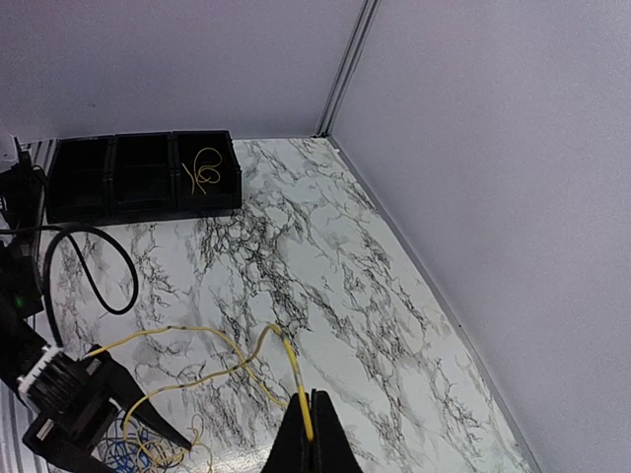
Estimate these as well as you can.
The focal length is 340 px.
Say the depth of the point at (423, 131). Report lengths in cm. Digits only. 65.5
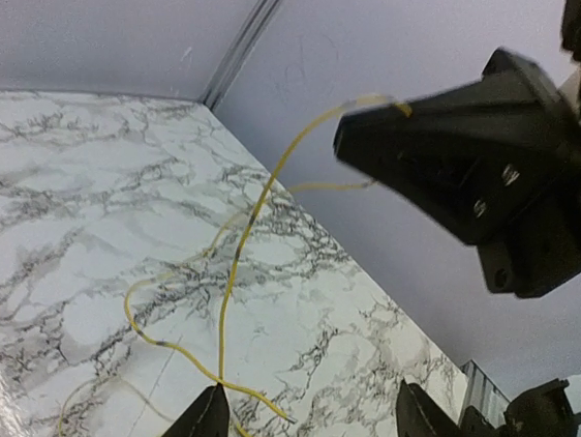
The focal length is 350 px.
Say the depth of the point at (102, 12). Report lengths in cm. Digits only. 40.9
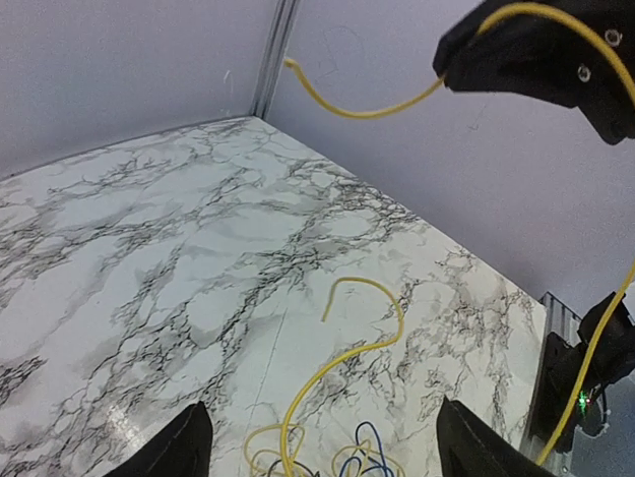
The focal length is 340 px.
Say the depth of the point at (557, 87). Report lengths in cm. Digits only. 9.8
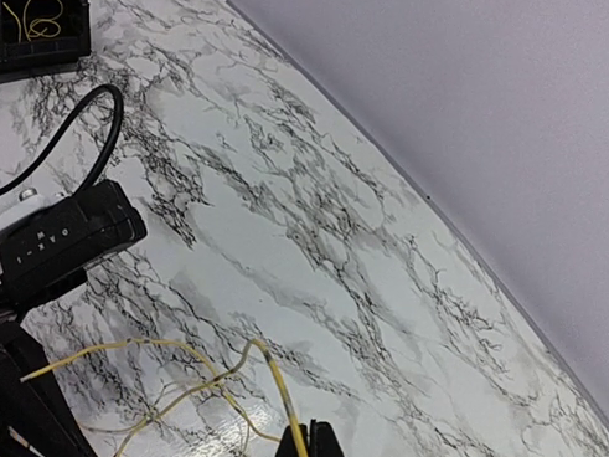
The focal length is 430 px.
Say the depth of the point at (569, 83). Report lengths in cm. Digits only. 39.8
